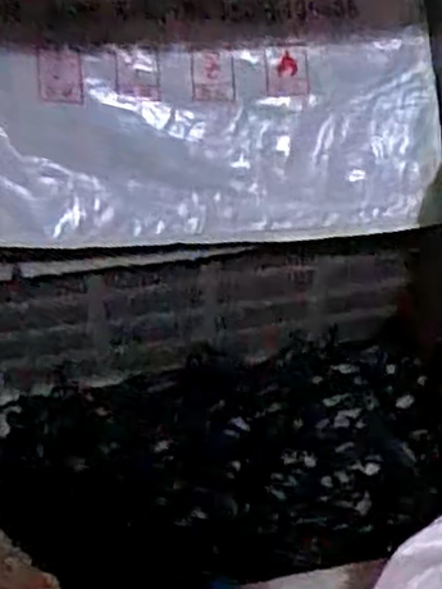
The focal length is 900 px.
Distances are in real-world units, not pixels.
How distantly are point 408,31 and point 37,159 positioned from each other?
416mm

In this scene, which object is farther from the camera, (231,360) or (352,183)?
(231,360)

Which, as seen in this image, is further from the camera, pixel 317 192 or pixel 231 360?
pixel 231 360

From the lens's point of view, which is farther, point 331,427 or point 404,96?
point 331,427

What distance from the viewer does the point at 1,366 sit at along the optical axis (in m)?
1.040

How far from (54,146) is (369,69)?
344 mm

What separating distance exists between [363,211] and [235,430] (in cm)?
30.7

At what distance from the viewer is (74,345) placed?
1.036 m

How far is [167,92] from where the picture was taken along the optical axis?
3.195ft

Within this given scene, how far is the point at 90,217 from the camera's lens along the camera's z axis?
0.927 meters

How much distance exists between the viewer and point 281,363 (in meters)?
1.078

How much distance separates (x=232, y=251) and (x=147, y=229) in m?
0.091

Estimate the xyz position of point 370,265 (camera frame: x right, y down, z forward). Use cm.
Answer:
(17.7, -3.4, 105.3)

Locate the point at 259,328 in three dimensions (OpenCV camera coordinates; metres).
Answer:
(0.046, 0.039, 1.063)

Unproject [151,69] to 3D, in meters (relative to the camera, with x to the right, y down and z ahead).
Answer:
(-0.075, -0.243, 0.967)

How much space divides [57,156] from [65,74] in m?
0.098

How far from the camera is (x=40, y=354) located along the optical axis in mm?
1037

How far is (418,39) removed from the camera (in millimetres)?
940

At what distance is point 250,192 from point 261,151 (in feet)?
0.149

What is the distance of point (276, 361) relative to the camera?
3.529 feet

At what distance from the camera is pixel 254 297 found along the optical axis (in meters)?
1.049
